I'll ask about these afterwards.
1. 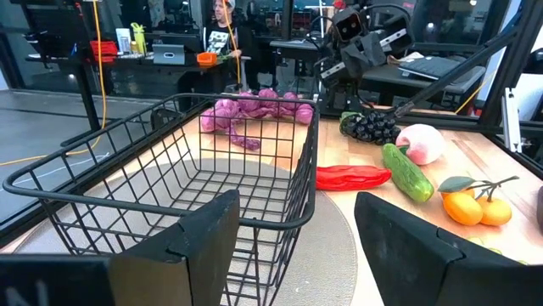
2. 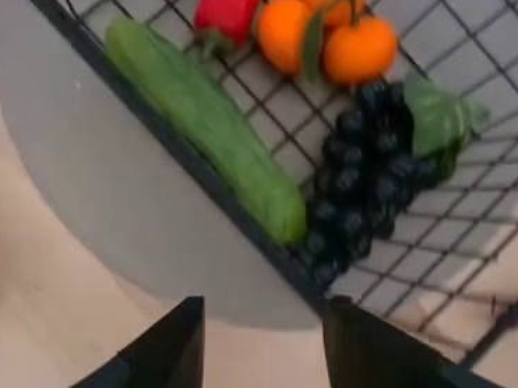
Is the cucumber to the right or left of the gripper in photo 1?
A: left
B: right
B
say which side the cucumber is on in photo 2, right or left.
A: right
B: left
B
